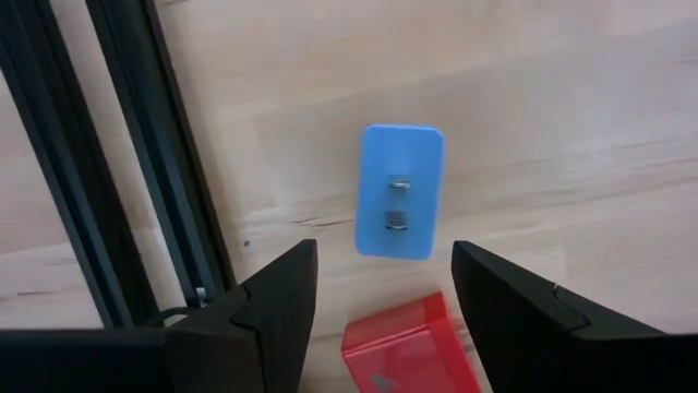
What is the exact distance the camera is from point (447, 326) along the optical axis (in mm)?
166

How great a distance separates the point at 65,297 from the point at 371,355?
19.6 centimetres

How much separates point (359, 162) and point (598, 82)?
0.12 m

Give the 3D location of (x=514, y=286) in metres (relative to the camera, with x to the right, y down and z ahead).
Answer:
(0.034, 0.018, 0.073)

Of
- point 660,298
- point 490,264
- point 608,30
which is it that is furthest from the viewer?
point 660,298

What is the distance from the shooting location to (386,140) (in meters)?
0.12

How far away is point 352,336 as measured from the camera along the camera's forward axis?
18.6cm

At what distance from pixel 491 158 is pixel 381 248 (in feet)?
0.26

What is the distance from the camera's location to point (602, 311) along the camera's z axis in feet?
0.21

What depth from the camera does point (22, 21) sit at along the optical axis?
0.562 feet

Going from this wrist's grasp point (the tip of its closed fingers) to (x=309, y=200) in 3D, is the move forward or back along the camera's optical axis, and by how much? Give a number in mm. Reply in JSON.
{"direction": "forward", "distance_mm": 78}

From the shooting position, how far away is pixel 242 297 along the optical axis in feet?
0.23

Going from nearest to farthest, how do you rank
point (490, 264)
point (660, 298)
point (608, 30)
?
point (490, 264) < point (608, 30) < point (660, 298)

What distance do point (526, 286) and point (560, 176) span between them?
123 millimetres

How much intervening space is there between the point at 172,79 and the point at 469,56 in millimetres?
146

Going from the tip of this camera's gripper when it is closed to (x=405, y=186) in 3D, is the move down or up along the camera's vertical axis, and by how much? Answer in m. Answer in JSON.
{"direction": "up", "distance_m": 0.024}

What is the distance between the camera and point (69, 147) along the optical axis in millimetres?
181

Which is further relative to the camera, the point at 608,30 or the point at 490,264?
the point at 608,30

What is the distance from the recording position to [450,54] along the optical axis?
6.49 inches

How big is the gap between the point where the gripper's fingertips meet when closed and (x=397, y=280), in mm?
87

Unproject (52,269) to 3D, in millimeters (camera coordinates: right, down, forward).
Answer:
(-185, 43, 217)

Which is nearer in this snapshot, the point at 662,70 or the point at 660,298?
the point at 662,70

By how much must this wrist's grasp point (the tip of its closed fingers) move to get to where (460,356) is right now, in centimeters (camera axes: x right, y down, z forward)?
(4.2, 5.5, 5.7)

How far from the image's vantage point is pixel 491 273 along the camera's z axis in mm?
80

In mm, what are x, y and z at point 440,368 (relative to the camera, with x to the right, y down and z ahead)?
(42, 81, 169)

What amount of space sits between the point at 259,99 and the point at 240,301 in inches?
5.27

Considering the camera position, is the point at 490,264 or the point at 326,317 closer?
the point at 490,264
